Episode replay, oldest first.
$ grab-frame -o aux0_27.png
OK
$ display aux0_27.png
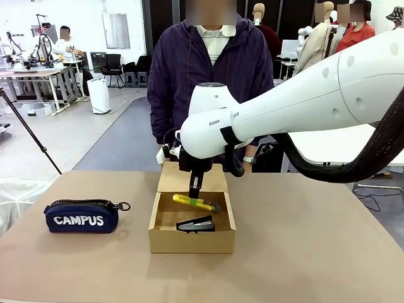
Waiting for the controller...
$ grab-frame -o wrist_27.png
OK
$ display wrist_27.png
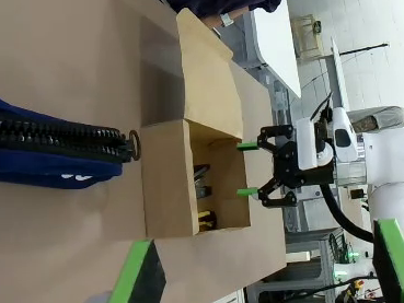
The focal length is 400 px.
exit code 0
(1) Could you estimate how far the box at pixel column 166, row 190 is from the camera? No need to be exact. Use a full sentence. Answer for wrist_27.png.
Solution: The photo places the box at pixel column 166, row 190 at a depth of 61cm.
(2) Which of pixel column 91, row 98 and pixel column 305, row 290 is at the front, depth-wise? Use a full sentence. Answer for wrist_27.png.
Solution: Between pixel column 91, row 98 and pixel column 305, row 290, the one closer to the camera is pixel column 91, row 98.
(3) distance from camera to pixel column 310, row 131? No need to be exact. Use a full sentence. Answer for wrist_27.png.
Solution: The distance from the camera to pixel column 310, row 131 is 60cm.
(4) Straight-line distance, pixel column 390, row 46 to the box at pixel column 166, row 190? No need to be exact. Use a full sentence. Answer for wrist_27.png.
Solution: The distance separating pixel column 390, row 46 and the box at pixel column 166, row 190 is roughly 430cm.
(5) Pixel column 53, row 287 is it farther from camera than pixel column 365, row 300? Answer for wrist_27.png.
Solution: no
